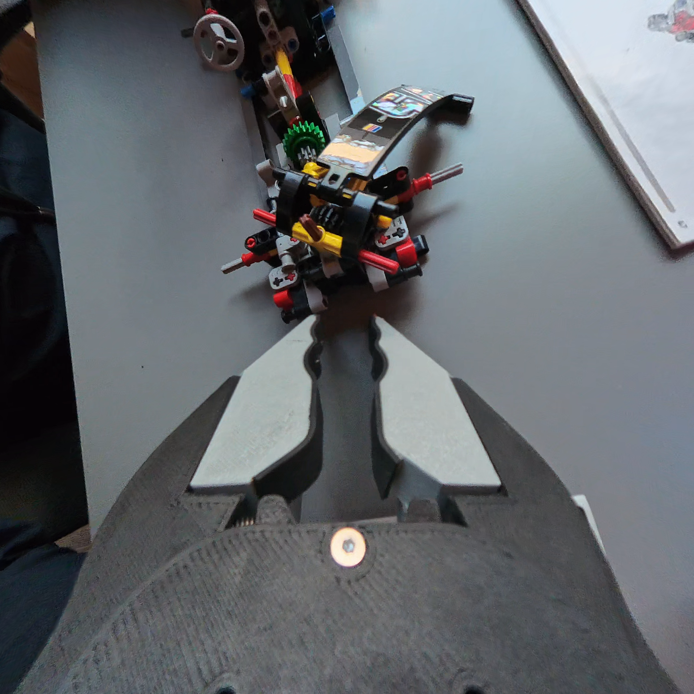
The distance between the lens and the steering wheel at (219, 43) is 0.15 meters.
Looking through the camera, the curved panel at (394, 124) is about 0.12 meters away.
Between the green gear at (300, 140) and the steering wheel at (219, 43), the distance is 0.07 meters.
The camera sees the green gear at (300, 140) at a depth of 0.14 meters.
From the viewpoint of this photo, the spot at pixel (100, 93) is 0.24 meters away.
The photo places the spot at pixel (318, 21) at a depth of 0.17 meters.
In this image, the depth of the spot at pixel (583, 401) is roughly 0.13 meters.
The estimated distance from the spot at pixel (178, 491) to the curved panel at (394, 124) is 0.15 meters.
